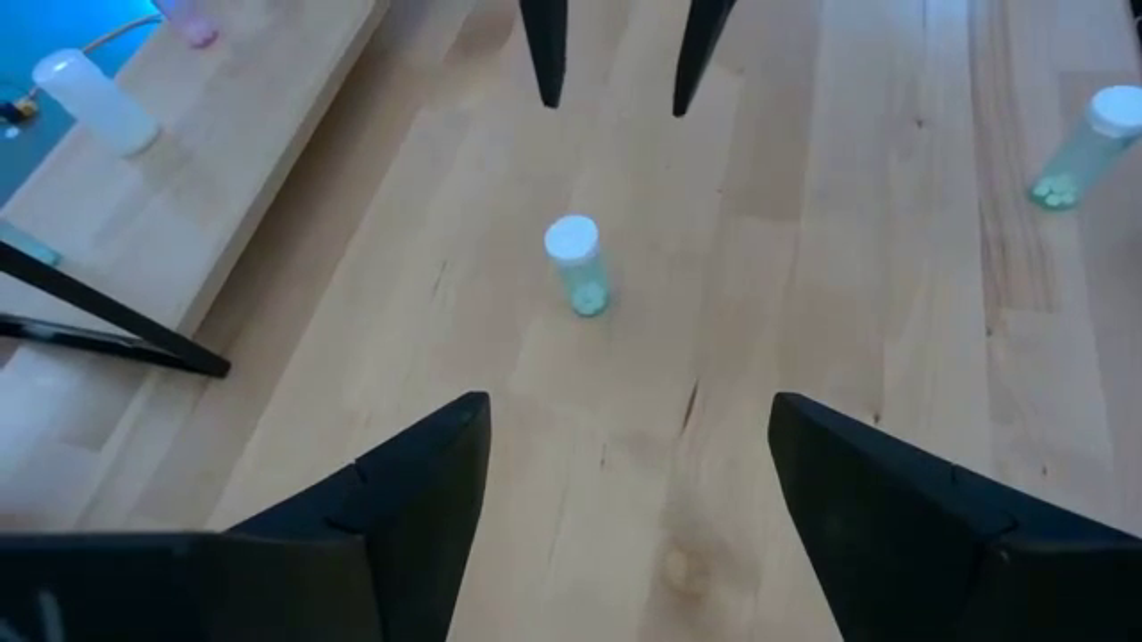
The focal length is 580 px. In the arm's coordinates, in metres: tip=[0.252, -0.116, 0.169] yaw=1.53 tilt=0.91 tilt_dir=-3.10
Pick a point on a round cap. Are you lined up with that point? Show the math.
Round cap: pixel (1116, 104)
Going straight down, the gripper lands at: (642, 575)
Gap right in the picture ≈ 0.233 m
Gap up in the picture ≈ 0.188 m
Picture right, in the arm's axes = (cos(yaw), sin(yaw)) = (cos(1.53), sin(1.53)) = (0.041, 0.999)
Picture up, in the arm's axes = (-sin(yaw), cos(yaw)) = (-0.999, 0.041)
Move = gap right · picture right + gap up · picture up = 0.233 · (0.041, 0.999) + 0.188 · (-0.999, 0.041) = (-0.178, 0.240) m
New position = tip + move = (0.252, -0.116) + (-0.178, 0.240) = (0.074, 0.124) m
Distance to move = √((-0.178)² + 0.240²) = 0.299 m
Lined up (within 0.02 m)? 0.299 ≥ 0.02, so no
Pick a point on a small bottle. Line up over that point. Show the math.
Small bottle: pixel (573, 232)
Going straight down, the gripper lands at: (642, 575)
Gap right in the picture ≈ -0.024 m
Gap up in the picture ≈ 0.147 m
Picture right, in the arm's axes = (cos(yaw), sin(yaw)) = (cos(1.53), sin(1.53)) = (0.041, 0.999)
Picture up, in the arm's axes = (-sin(yaw), cos(yaw)) = (-0.999, 0.041)
Move = gap right · picture right + gap up · picture up = -0.024 · (0.041, 0.999) + 0.147 · (-0.999, 0.041) = (-0.148, -0.018) m
New position = tip + move = (0.252, -0.116) + (-0.148, -0.018) = (0.104, -0.134) m
Distance to move = √((-0.148)² + (-0.018)²) = 0.149 m
Lined up before the move (within 0.02 m)? 0.149 ≥ 0.02, so no
